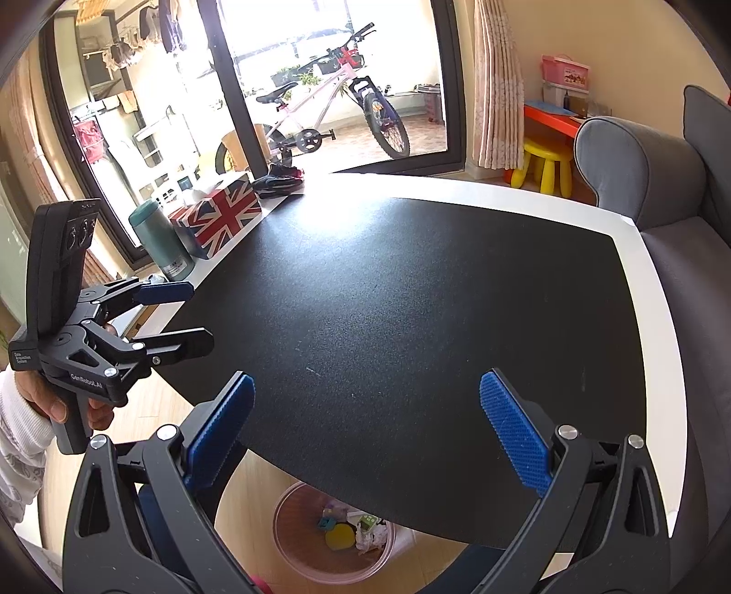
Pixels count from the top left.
Along the viewing direction, how far away is the green flask at (160, 242) (mm)?
=> 388
distance the green flask at (160, 242) and the Union Jack tissue box at (219, 215)
Use mm.
=> 125
What's the camera's distance to the Union Jack tissue box at (219, 215) (mm)?
=> 460
Which of the surface at (204, 82) and the surface at (434, 355) is at the greater distance from the camera?
=> surface at (204, 82)
If I'm looking through this camera, how far away is the surface at (448, 68) (mm)?
=> 1023
Estimate, in the real 3D scene, the distance from the surface at (475, 93) to the surface at (458, 295). Use mm.
=> 1252
how far the surface at (204, 82) from the surface at (246, 67)
Use mm.
=> 1362
